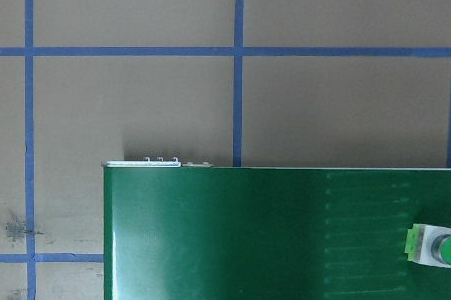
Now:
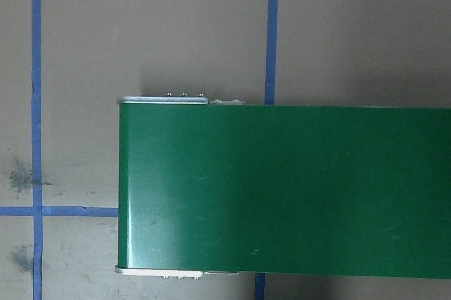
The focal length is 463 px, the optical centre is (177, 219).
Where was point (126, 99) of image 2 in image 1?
[109, 163]
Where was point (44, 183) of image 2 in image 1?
[37, 233]
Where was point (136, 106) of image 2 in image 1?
[118, 169]
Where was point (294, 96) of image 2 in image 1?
[259, 154]
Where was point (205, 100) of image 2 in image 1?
[178, 164]
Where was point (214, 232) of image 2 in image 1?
[188, 278]
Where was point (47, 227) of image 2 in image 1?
[39, 272]
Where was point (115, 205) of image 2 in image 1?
[101, 252]
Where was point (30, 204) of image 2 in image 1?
[24, 252]
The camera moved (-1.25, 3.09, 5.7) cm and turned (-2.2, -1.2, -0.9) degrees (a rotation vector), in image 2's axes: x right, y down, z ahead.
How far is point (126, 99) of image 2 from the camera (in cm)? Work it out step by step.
Same point in image 1: (109, 163)
Lens distortion: small
With the camera's turn undone = (109, 163) rotated by (2.2, 1.2, 0.9) degrees = (120, 144)
Shift in y = 144 - 99 = 45 px
Pixels from centre = 144 - 219 = -75 px
Depth = (focal length * move down - pixels from centre * move ahead) / shift = (463 * 3.09 - (-75) * 5.7) / 45 = (1430.67 - (-427.5)) / 45 = 1858.17 / 45 = 41.3 cm
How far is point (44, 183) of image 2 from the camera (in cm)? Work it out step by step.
Same point in image 1: (37, 233)
Lens distortion: small
With the camera's turn undone = (37, 233) rotated by (2.2, 1.2, 0.9) degrees = (48, 213)
Shift in y = 213 - 183 = 30 px
Pixels from centre = 213 - 219 = -6 px
Depth = (focal length * move down - pixels from centre * move ahead) / shift = (463 * 3.09 - (-6) * 5.7) / 30 = (1430.67 - (-34.2)) / 30 = 1464.87 / 30 = 48.8 cm
